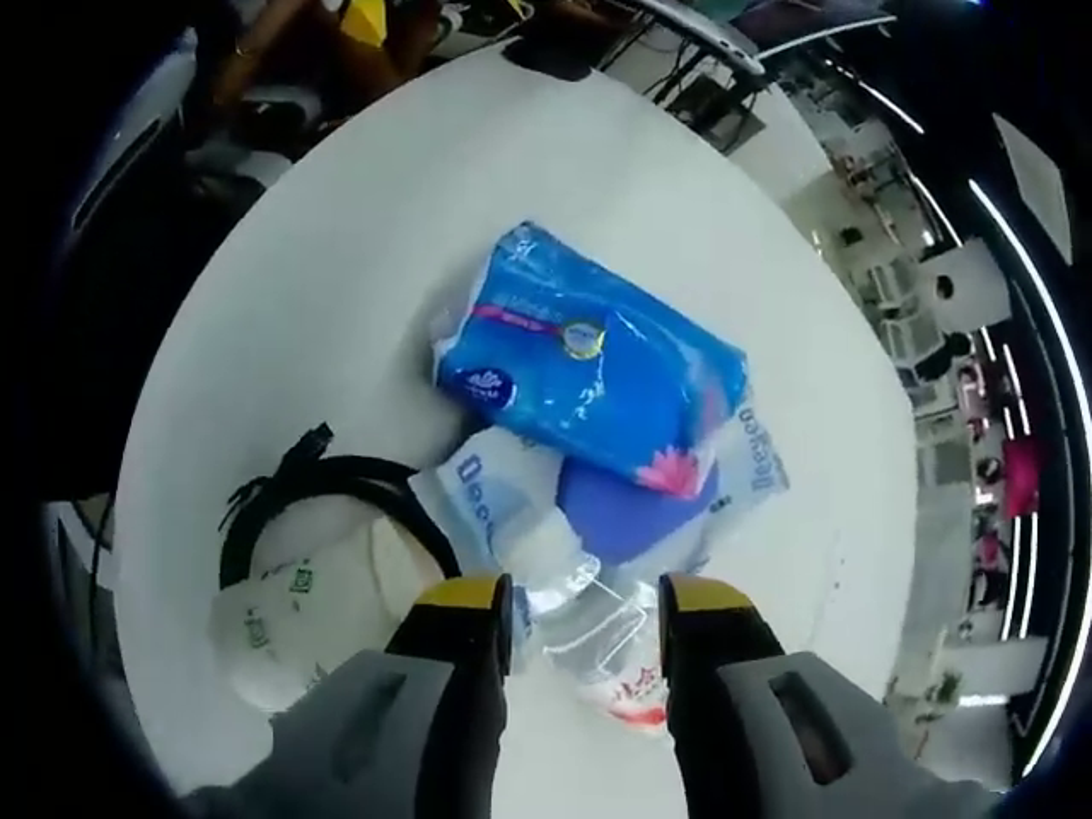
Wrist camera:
### I'm curious how wide the blue package seen at (574, 359) is. Report lengths in cm.
7.5 centimeters

### Tell me how far into the scene the blue package seen at (574, 359) sits, measured from the camera. Report lengths in cm.
14.1 centimeters

